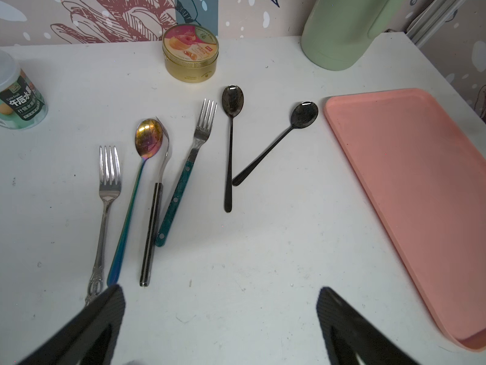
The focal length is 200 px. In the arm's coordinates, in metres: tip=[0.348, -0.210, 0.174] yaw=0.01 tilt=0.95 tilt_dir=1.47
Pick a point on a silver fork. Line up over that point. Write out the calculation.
Silver fork: pixel (202, 131)
Spot straight below the gripper: (202, 292)
Offset right in the image ≈ -0.008 m
Offset up in the image ≈ 0.215 m
Image right, in the arm's axes = (cos(yaw), sin(yaw)) = (cos(0.01), sin(0.01)) = (1.000, 0.010)
Image up, in the arm's axes = (-sin(yaw), cos(yaw)) = (-0.010, 1.000)
Move = offset right · image right + offset up · image up = -0.008 · (1.000, 0.010) + 0.215 · (-0.010, 1.000) = (-0.010, 0.215) m
Target = tip + move = (0.348, -0.210) + (-0.010, 0.215) = (0.338, 0.005) m
Length of the move = √((-0.010)² + 0.215²) = 0.215 m
Lined up already (within 0.02 m)? 0.215 ≥ 0.02, so no
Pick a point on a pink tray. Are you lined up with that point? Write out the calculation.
Pink tray: pixel (445, 206)
Spot straight below the gripper: (202, 292)
Offset right in the image ≈ 0.396 m
Offset up in the image ≈ 0.115 m
Image right, in the arm's axes = (cos(yaw), sin(yaw)) = (cos(0.01), sin(0.01)) = (1.000, 0.010)
Image up, in the arm's axes = (-sin(yaw), cos(yaw)) = (-0.010, 1.000)
Move = offset right · image right + offset up · image up = 0.396 · (1.000, 0.010) + 0.115 · (-0.010, 1.000) = (0.395, 0.119) m
Target = tip + move = (0.348, -0.210) + (0.395, 0.119) = (0.743, -0.091) m
Length of the move = √(0.395² + 0.119²) = 0.413 m
Lined up (within 0.02 m)? 0.413 ≥ 0.02, so no
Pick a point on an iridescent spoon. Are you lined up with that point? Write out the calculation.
Iridescent spoon: pixel (150, 130)
Spot straight below the gripper: (202, 292)
Offset right in the image ≈ -0.084 m
Offset up in the image ≈ 0.194 m
Image right, in the arm's axes = (cos(yaw), sin(yaw)) = (cos(0.01), sin(0.01)) = (1.000, 0.010)
Image up, in the arm's axes = (-sin(yaw), cos(yaw)) = (-0.010, 1.000)
Move = offset right · image right + offset up · image up = -0.084 · (1.000, 0.010) + 0.194 · (-0.010, 1.000) = (-0.086, 0.193) m
Target = tip + move = (0.348, -0.210) + (-0.086, 0.193) = (0.262, -0.017) m
Length of the move = √((-0.086)² + 0.193²) = 0.211 m
Lined up (within 0.02 m)? 0.211 ≥ 0.02, so no
